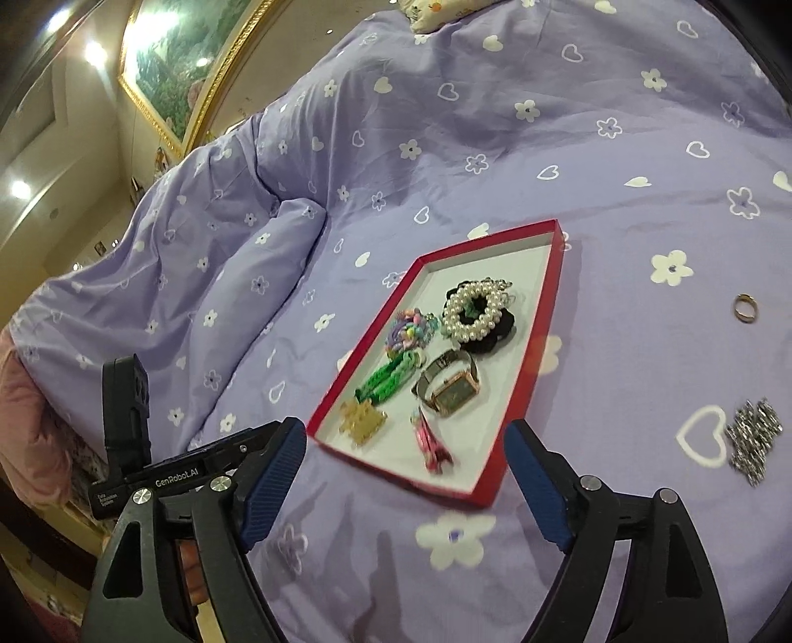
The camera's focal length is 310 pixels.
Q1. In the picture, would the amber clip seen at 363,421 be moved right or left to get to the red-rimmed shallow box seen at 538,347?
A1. right

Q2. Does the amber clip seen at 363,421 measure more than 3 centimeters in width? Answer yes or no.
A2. yes

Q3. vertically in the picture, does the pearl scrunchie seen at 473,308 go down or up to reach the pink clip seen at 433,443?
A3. down

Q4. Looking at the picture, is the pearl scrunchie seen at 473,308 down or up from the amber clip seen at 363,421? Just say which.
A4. up

